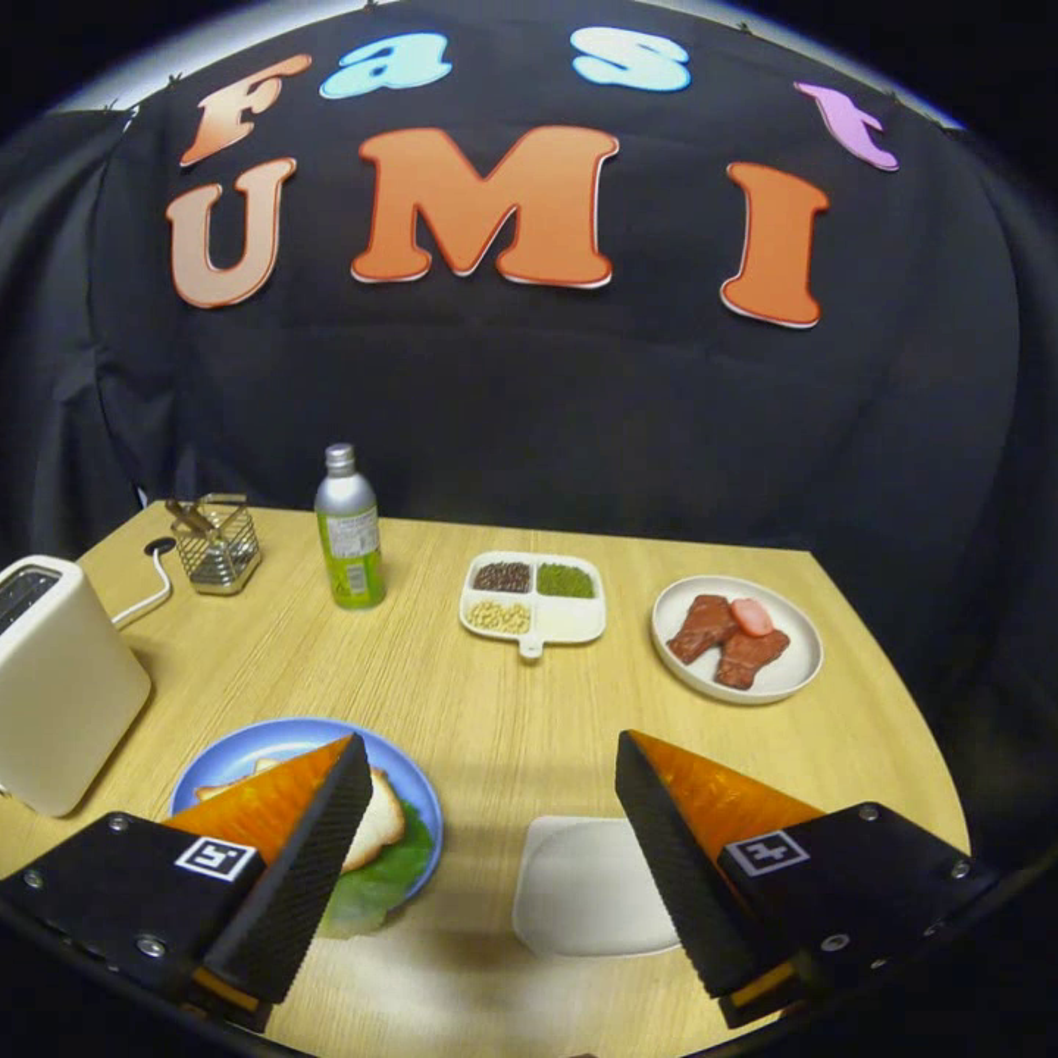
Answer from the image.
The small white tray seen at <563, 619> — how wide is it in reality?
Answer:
161 mm
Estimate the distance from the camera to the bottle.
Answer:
453 mm
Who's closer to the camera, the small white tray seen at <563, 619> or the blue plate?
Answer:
the blue plate
